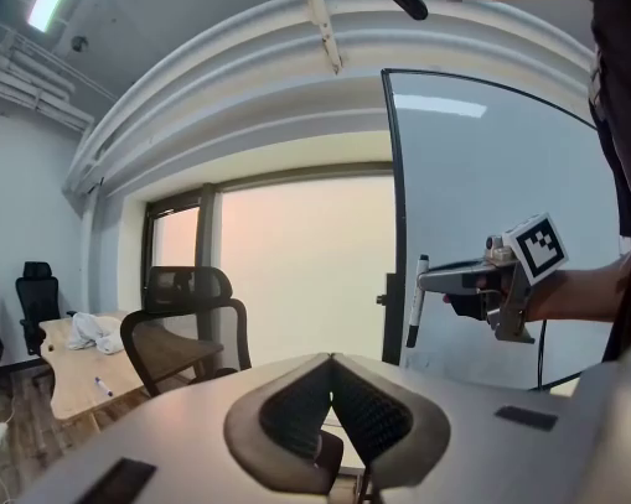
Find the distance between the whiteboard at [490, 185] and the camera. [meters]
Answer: 0.316 m
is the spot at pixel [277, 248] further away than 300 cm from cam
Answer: no
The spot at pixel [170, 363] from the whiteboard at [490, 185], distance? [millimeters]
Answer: 1072 mm
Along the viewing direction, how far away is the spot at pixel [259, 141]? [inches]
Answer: 36.0 in
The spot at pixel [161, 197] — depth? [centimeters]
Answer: 146.6 cm
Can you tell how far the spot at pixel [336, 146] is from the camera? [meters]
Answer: 0.896 m
